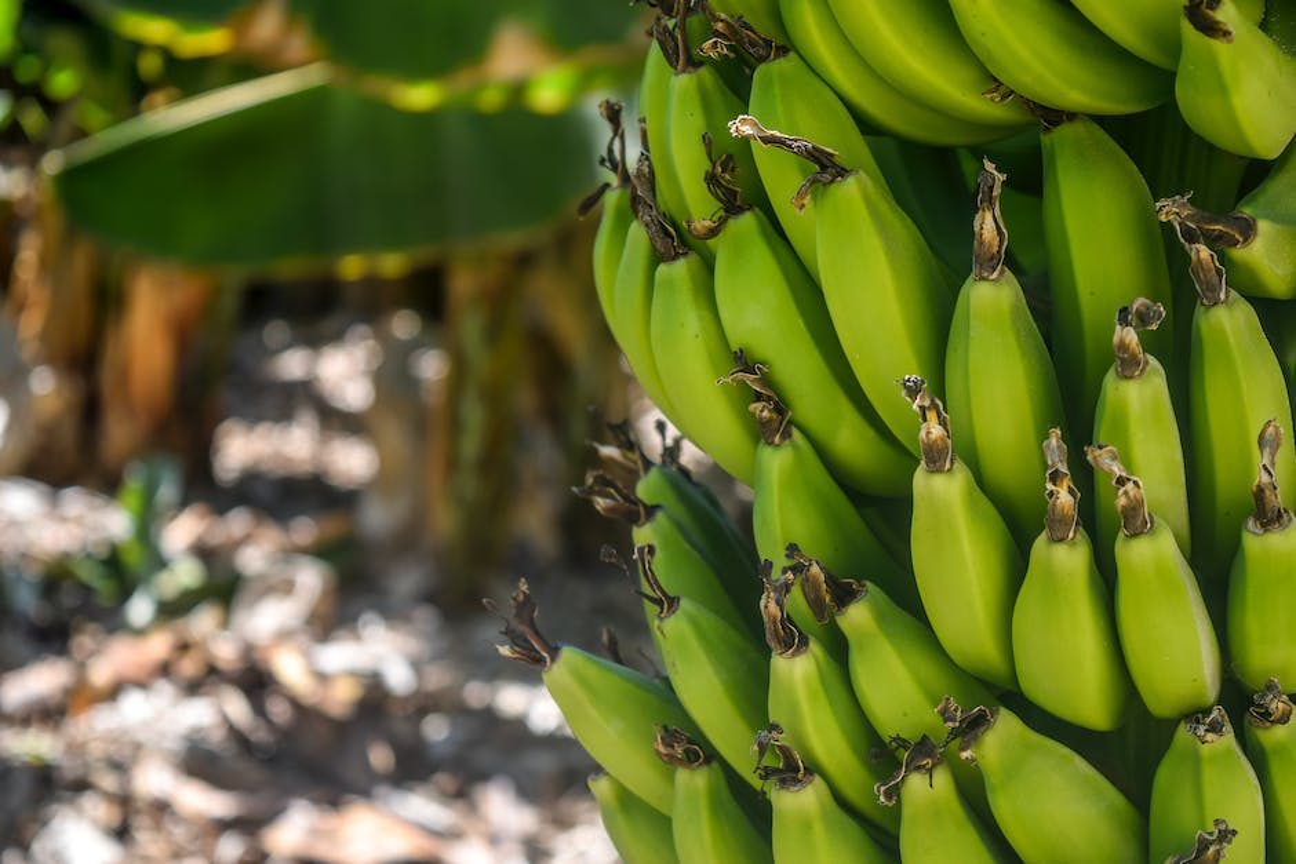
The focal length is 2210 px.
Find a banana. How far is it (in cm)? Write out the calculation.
Pixel: (1000, 375)
Edge pixels: (983, 163), (1022, 546)
Size in pixels = sqrt((1022 - 983)**2 + (546 - 163)**2) = 385 px
True size ~ 13.0 cm
Depth = focal length * true size / size in pixels = 2210 * 13.0 / 385 = 74.6 cm
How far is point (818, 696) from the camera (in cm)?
76.2
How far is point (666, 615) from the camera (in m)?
0.795
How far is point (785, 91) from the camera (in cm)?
76.7
